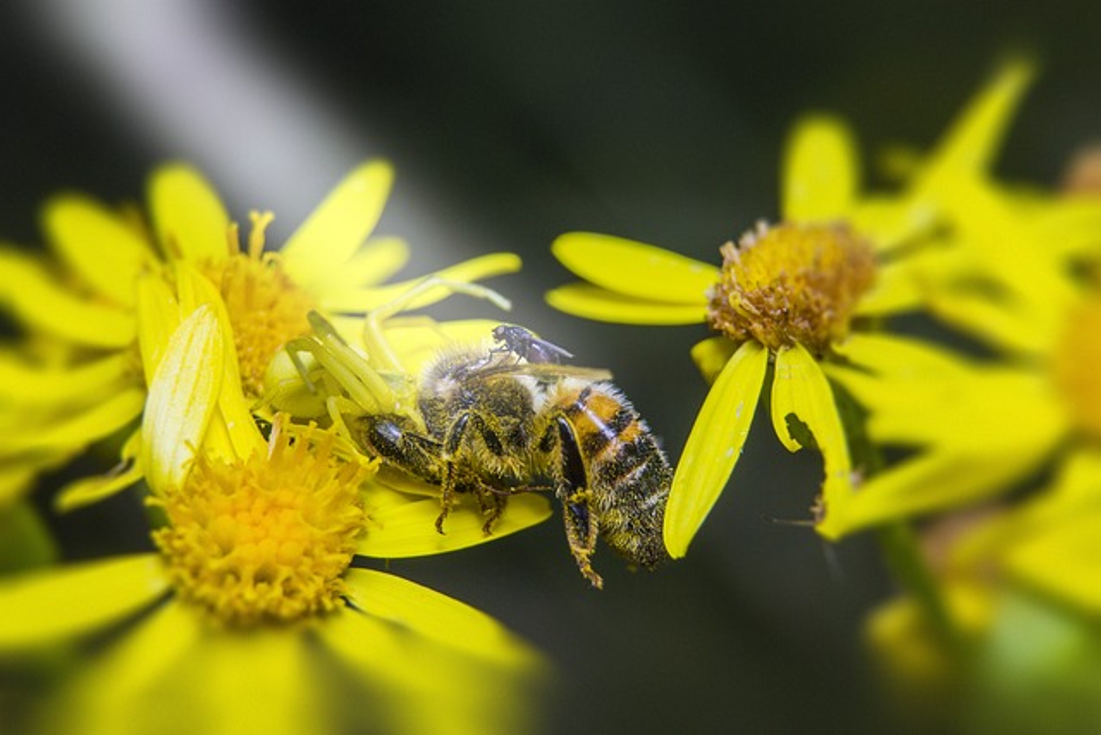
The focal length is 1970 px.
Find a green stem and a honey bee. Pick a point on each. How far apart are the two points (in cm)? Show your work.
Green stem: pixel (897, 531), depth ≈ 7.4 cm
Honey bee: pixel (530, 444), depth ≈ 7.5 cm
Offset across the image ≈ 1.4 cm
Depth offset = 7.5 − 7.4 = 0.1 cm
Distance = √(offset across the image² + depth offset²) = √(1.4² + 0.1²) = 1.4 cm
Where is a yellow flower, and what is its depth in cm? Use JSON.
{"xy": [788, 298], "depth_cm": 7.7}
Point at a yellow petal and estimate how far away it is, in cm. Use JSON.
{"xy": [714, 446], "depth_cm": 7.6}
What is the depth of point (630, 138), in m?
0.09
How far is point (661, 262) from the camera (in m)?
0.08
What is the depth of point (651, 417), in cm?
7.7
